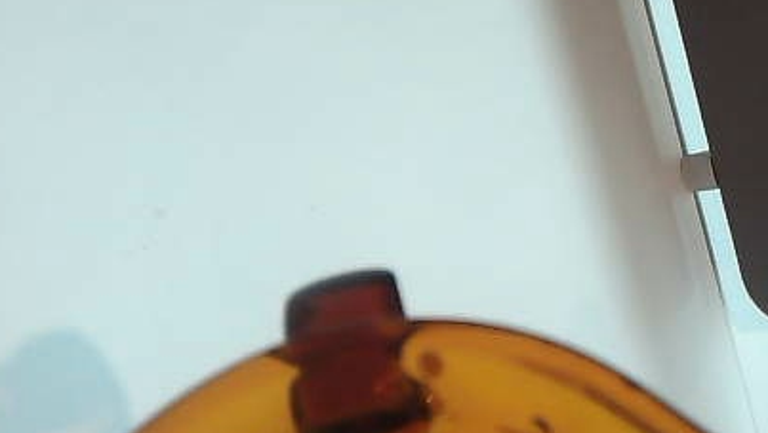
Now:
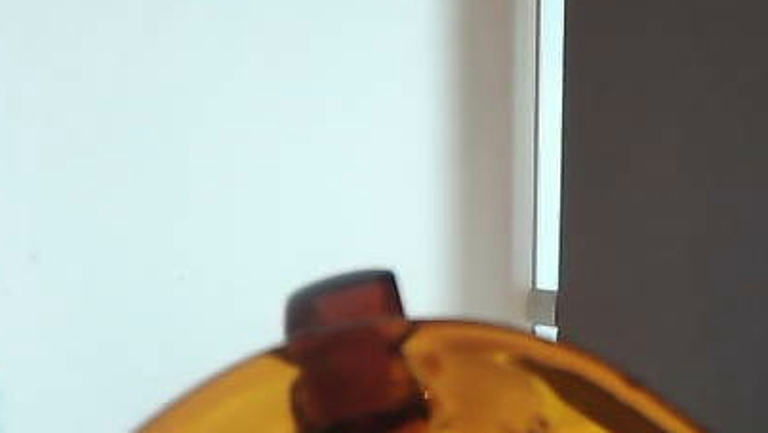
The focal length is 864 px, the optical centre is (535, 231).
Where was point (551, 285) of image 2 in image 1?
[703, 147]
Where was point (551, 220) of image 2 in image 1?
[684, 80]
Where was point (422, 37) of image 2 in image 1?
out of view
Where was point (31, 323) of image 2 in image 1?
[173, 272]
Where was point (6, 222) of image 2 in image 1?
[120, 182]
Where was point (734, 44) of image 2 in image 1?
out of view
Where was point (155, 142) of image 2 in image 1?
[240, 80]
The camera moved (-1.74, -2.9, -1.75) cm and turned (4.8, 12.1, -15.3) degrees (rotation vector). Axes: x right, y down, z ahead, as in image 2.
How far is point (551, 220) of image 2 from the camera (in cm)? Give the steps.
In image 1: (684, 80)
Lens distortion: small
With the camera's turn undone = (684, 80) rotated by (-4.8, -12.1, 15.3) degrees = (526, 174)
Shift in y = 174 − 220 = -46 px
Pixels from centre = 174 − 231 = -57 px
Depth = (focal length × move down − pixels from centre × move ahead) ÷ shift = (864 × (-2.9) − (-57) × (-1.75)) ÷ (-46) = (-2505.6 − 99.75) ÷ (-46) = -2605.35 ÷ (-46) = 56.6 cm
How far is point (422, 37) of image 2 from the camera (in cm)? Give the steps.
In image 1: out of view, so can't triangulate
Depth by eye ≈ 41.8 cm
